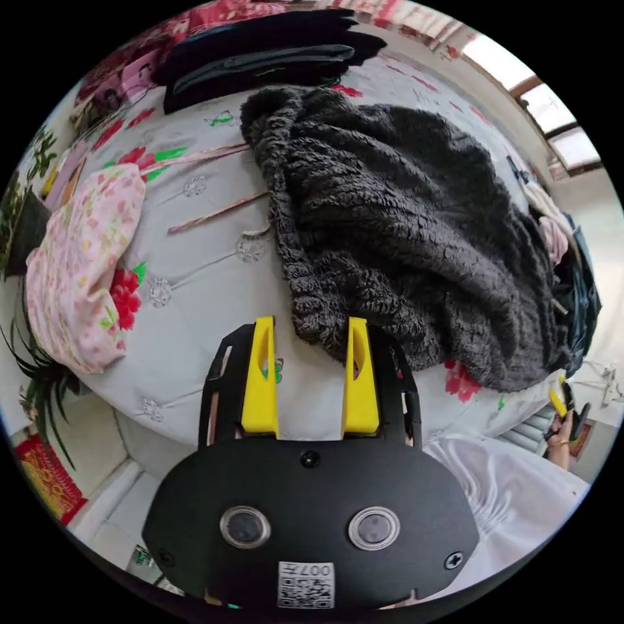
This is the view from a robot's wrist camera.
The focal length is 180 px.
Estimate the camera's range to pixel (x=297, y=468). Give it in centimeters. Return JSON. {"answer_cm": 4.3}
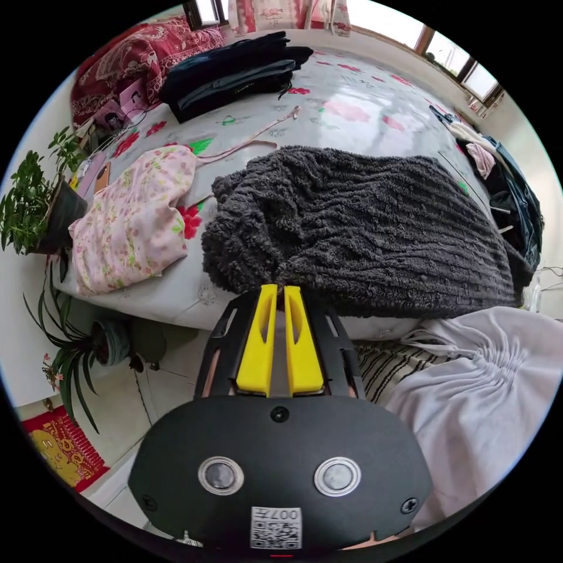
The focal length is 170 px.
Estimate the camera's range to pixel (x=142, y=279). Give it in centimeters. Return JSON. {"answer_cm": 23.4}
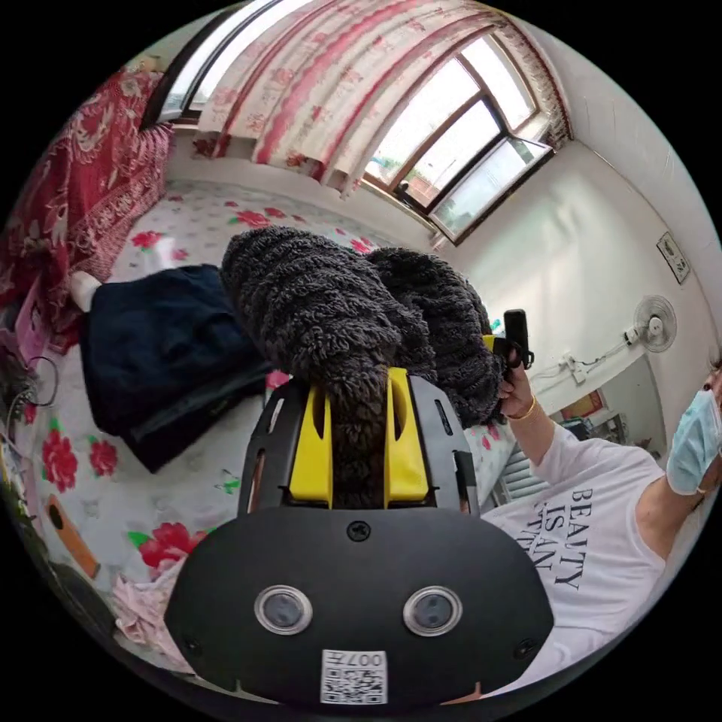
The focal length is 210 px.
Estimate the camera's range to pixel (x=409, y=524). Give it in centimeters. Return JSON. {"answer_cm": 4.8}
